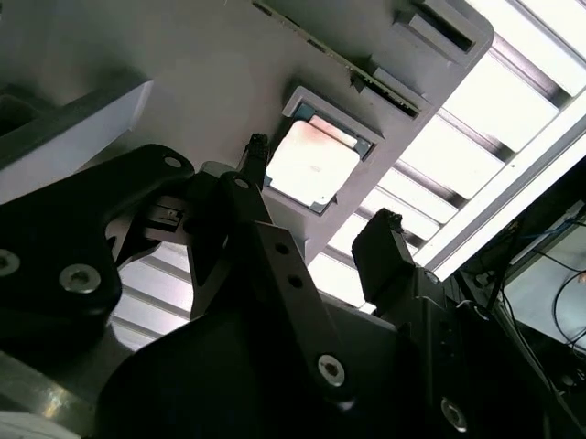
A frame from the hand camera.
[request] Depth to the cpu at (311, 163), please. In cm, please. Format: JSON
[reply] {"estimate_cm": 20.3}
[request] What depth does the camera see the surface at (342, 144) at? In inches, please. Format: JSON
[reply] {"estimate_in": 7.8}
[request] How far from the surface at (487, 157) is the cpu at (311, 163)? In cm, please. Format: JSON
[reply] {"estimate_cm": 11.2}
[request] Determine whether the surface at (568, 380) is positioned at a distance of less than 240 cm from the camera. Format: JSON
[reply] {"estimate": true}
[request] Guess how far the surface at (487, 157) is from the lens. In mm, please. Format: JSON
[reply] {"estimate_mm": 222}
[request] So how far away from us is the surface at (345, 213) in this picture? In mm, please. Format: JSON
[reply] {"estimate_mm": 237}
